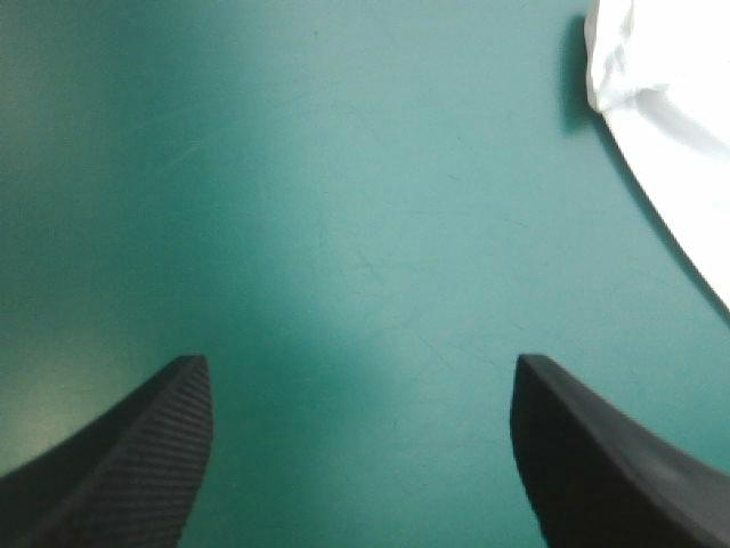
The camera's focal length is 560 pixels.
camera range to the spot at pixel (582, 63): 0.34 m
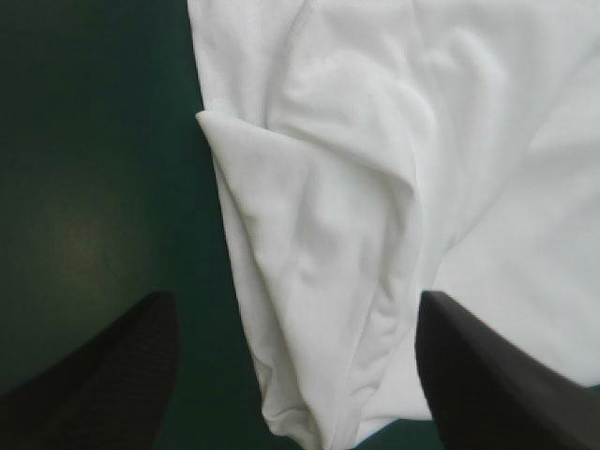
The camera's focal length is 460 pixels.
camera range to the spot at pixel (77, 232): 0.24 m
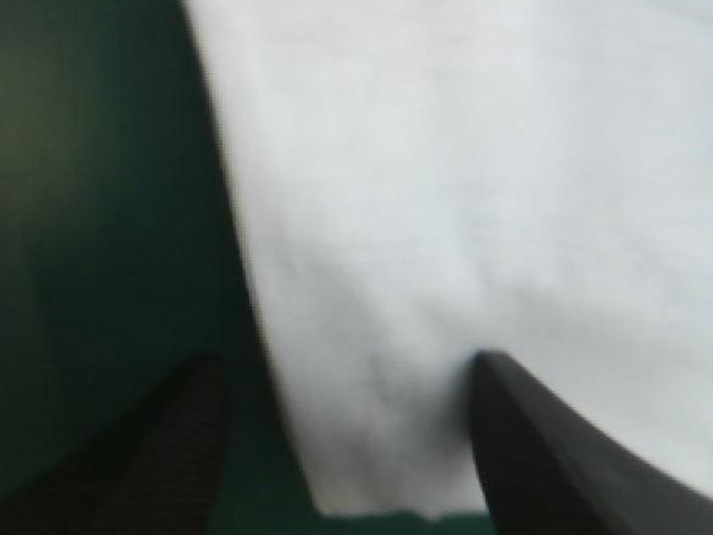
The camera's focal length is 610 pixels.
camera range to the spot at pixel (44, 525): 0.07 m
